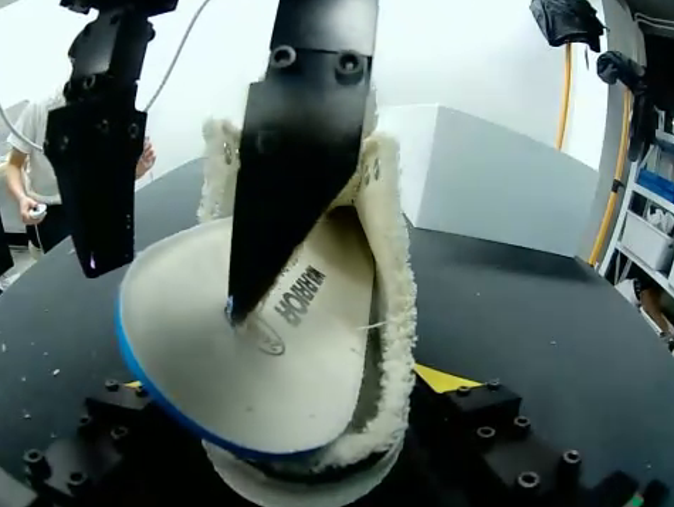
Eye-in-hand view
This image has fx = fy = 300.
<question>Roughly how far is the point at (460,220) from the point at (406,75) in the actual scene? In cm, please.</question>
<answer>It's about 123.9 cm.</answer>
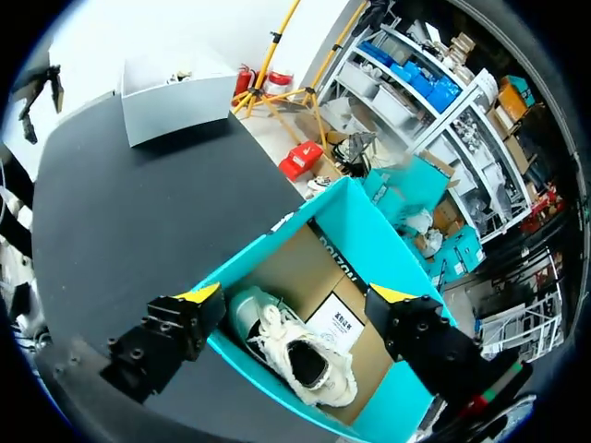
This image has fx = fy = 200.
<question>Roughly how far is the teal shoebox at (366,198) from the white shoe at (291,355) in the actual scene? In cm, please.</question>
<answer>It's about 25.8 cm.</answer>
